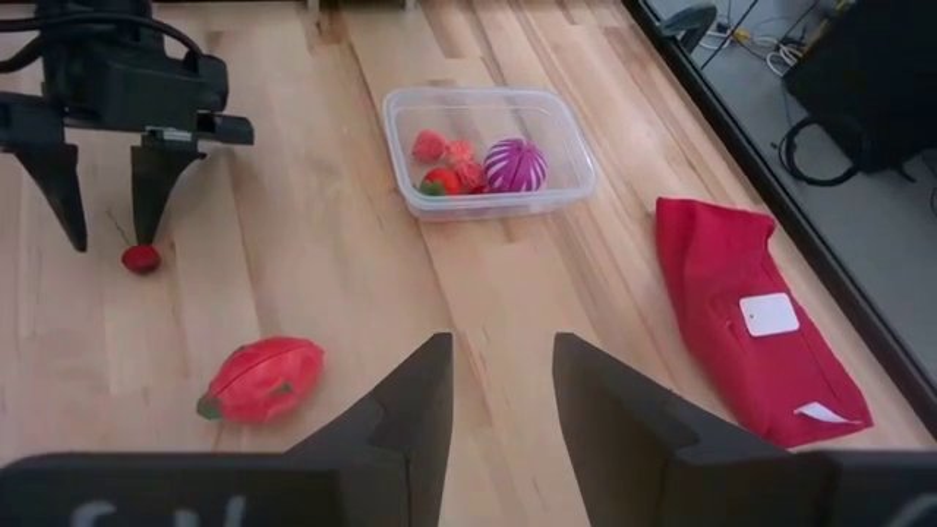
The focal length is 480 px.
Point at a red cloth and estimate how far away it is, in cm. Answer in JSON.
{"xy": [776, 372], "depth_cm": 40.2}
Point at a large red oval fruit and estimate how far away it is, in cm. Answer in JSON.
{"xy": [265, 379], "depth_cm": 27.8}
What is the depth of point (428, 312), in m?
0.37
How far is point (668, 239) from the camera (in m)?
0.45
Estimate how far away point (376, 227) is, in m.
0.40
